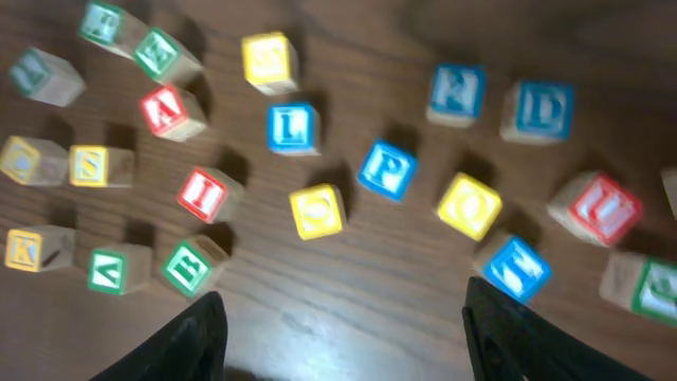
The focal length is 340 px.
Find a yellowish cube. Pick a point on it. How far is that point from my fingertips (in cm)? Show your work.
Where the fingertips would meet: pixel (334, 314), depth ≈ 9.5 cm
Yellowish cube: pixel (471, 204), depth ≈ 21.2 cm
Ahead = object depth - fingertip depth = 21.2 - 9.5 = 11.7 cm
Right of the fingertips ≈ 8.4 cm
Down from the fingertips ≈ -2.5 cm
Straight-line distance = √(ahead² + right² + down²) = √(11.7² + 8.4² + (-2.5)²) = 14.6 cm
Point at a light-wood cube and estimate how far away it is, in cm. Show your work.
Location: (34, 159)
Opposite edges: (31, 184), (37, 139)
Size in the image = √((37 - 31)² + (184 - 139)²) = 45 px
True size ≈ 3.7 cm
Distance = focal length × true size / size in the image = 340 × 3.7 / 45 = 28.0 cm
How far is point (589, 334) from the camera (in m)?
0.227
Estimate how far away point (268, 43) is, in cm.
23.6
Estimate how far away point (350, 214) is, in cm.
25.5
